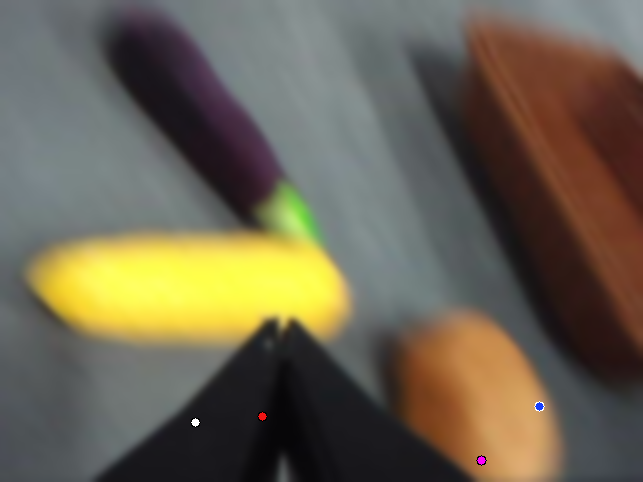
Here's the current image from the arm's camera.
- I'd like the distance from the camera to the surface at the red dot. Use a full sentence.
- The distance from the camera to the surface at the red dot comes out to 102 mm.
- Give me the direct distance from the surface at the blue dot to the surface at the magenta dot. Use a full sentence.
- Between the surface at the blue dot and the surface at the magenta dot, the distance is 38 mm.
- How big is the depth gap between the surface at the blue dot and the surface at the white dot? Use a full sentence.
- The surface at the blue dot is more remote from the camera than the surface at the white dot by 231 mm.
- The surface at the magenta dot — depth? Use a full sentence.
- The distance between the lens and the surface at the magenta dot is 306 mm.
